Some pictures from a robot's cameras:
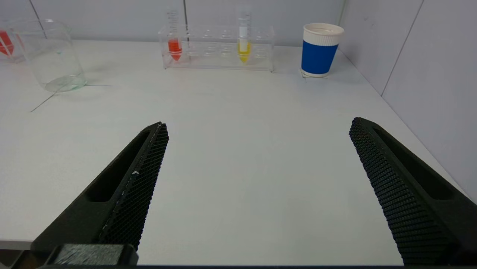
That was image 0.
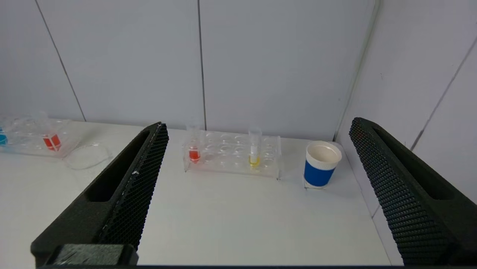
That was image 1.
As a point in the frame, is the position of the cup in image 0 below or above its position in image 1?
above
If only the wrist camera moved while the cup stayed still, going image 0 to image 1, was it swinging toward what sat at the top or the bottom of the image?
the top
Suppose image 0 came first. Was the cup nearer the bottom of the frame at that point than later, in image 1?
no
